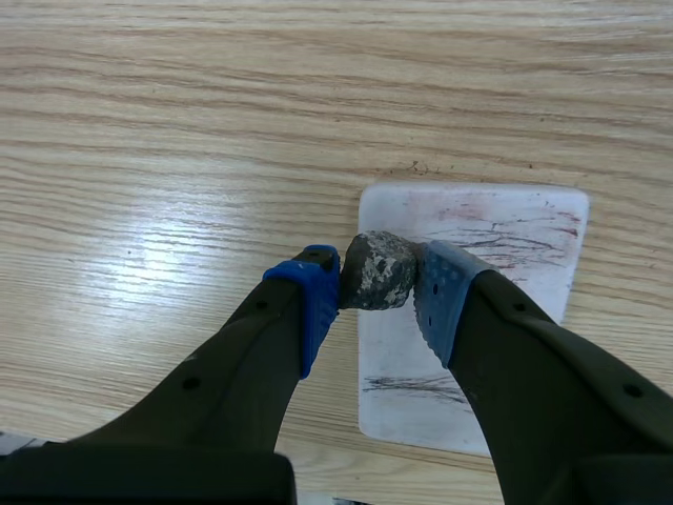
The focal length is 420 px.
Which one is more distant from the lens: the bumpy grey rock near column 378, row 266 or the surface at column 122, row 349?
surface at column 122, row 349
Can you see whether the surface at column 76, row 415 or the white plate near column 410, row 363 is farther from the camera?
surface at column 76, row 415
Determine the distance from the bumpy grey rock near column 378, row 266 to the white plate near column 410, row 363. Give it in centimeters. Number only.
3.7
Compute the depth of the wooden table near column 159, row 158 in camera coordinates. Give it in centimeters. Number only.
13.8
